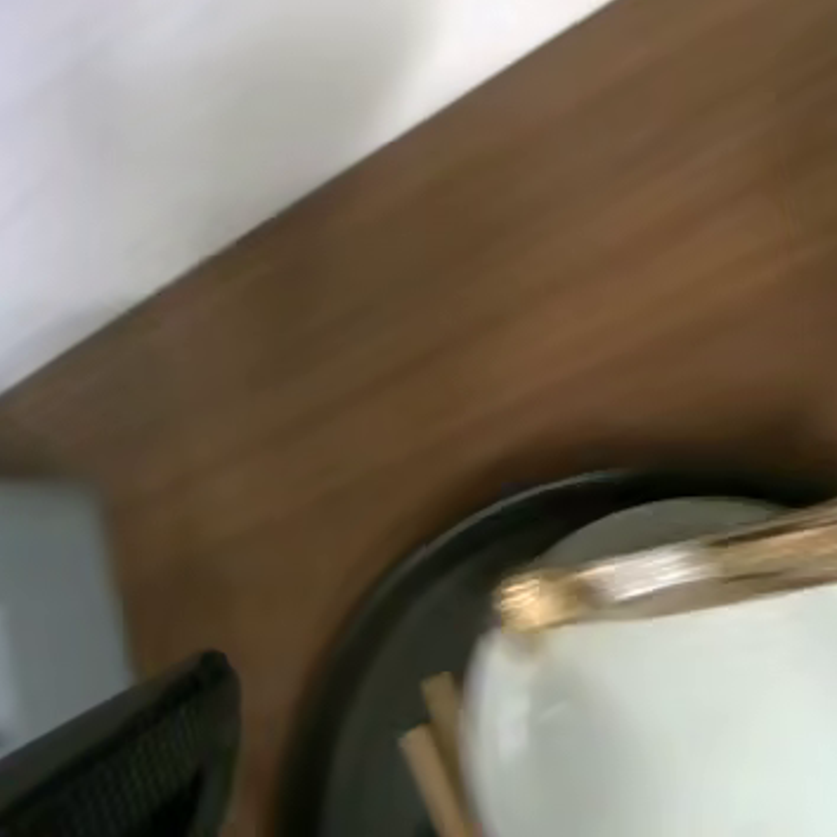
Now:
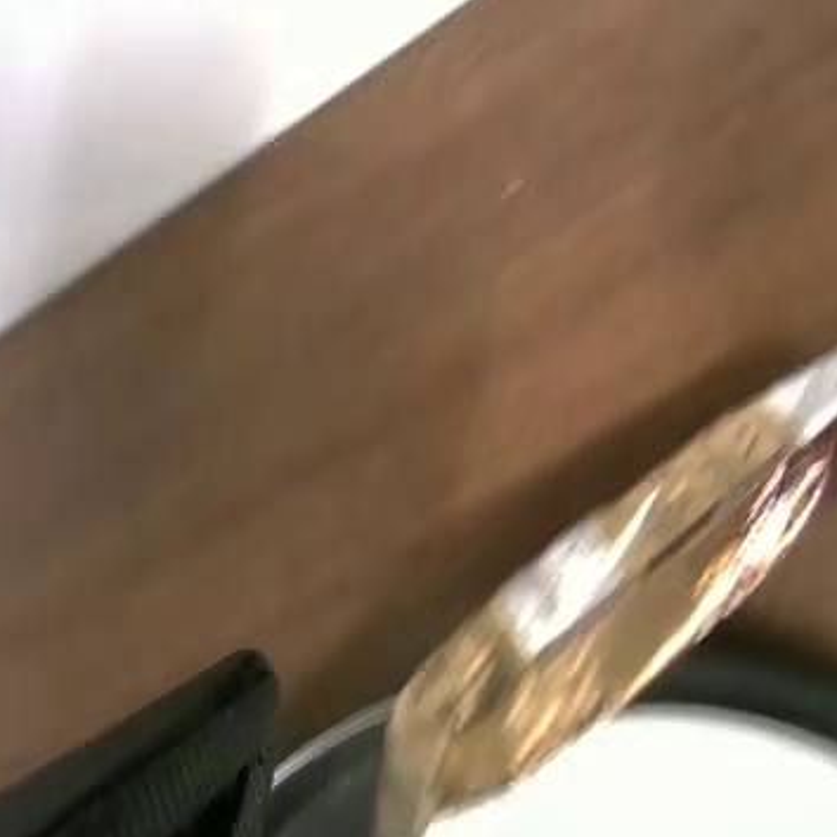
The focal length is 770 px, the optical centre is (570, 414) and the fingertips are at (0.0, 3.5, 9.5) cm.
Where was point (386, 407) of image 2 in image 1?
[525, 296]
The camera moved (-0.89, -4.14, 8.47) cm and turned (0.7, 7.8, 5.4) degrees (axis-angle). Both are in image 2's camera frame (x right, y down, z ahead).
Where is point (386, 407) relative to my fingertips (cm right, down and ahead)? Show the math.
Match in image 1: (525, 296)
Lens distortion: small
With the camera's turn undone = (525, 296) rotated by (-0.7, -7.8, -5.4) degrees = (408, 313)
Parallax in y = 313 - 407 = -94 px
Pixels from centre = 313 - 414 = -101 px
Depth = (focal length * move down - pixels from centre * move ahead) / parallax = (770 * (-4.14) - (-101) * 8.47) / (-94) = (-3187.8 - (-855.47)) / (-94) = -2332.33 / (-94) = 24.8 cm
Right of the camera = (x - centre x) * depth / focal length = (386 - 570) * 24.8 / 770 = -5.9 cm
Down from the camera = (y - centre y) * depth / focal length = (407 - 414) * 24.8 / 770 = -0.2 cm
From the fingertips = (right, down, depth) - fingertips = (-5.9, -0.2, 24.8) - (0.0, 3.5, 9.5) = (-5.9, -3.7, 15.3) cm
Is that point where the fingertips would close? no
